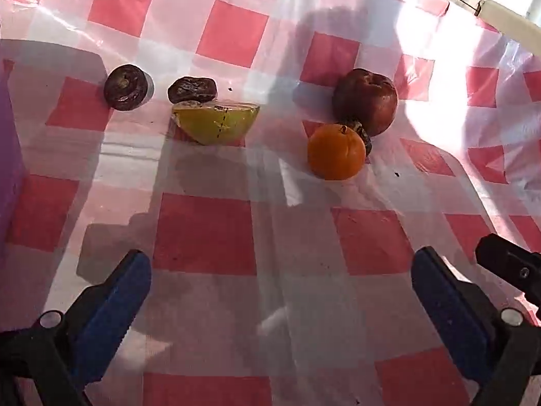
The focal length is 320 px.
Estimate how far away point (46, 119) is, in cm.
20.3
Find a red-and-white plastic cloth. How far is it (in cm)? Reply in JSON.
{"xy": [282, 357], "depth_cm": 13.0}
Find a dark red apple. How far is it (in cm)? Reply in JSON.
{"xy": [365, 95], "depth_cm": 28.3}
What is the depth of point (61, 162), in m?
0.18
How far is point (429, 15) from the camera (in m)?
0.30
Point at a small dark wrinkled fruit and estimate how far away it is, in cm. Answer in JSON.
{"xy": [188, 88], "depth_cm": 24.0}
